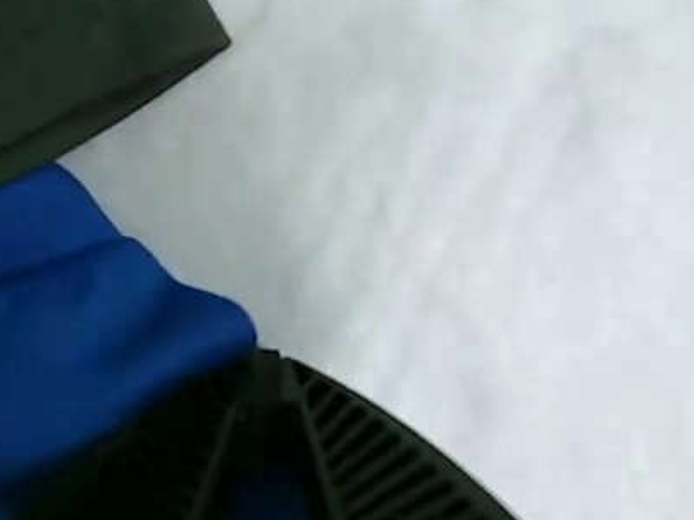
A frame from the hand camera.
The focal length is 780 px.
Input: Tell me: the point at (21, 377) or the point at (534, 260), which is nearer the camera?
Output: the point at (21, 377)
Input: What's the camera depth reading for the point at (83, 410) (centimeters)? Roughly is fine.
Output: Its depth is about 11cm.
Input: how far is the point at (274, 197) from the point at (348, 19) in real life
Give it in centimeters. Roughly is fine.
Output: It's about 3cm.
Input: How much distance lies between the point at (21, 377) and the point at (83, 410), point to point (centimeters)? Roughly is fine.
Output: The distance is about 1cm.
